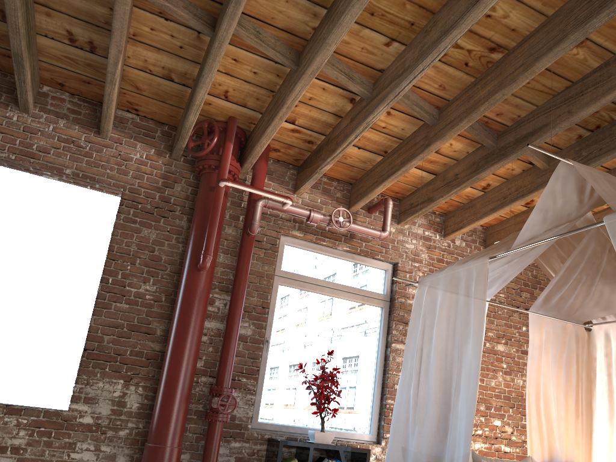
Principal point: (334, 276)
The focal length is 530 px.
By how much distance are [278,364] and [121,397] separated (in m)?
1.34

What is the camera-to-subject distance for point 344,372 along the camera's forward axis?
5066 millimetres

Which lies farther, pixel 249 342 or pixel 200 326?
pixel 249 342

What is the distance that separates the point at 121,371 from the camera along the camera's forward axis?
4.14 metres

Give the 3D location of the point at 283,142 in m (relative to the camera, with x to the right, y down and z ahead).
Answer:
(-0.47, -1.21, 4.77)

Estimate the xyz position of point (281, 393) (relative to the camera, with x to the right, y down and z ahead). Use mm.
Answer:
(-468, 1043, 4763)

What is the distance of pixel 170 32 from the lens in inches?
142

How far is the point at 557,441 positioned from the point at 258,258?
9.63ft

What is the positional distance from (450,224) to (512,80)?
2.45 m

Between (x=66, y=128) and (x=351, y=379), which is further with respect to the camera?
(x=351, y=379)

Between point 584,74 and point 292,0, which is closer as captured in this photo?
point 292,0

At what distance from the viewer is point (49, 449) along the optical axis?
3.84m

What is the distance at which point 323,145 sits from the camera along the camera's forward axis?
4.61m

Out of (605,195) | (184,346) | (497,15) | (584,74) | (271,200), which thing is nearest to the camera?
(605,195)

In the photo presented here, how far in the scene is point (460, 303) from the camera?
3.40 meters

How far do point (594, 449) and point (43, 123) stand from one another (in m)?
5.24

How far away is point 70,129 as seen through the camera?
4331 mm

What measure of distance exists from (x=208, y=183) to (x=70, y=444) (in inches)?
89.0

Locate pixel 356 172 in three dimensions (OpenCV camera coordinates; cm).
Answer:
(21, -102, 515)

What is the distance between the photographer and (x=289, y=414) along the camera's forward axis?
475 centimetres

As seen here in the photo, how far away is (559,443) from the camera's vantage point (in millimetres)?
4231

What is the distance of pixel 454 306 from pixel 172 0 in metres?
2.60

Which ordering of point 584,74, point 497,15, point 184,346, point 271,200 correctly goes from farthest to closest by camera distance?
point 271,200, point 184,346, point 584,74, point 497,15
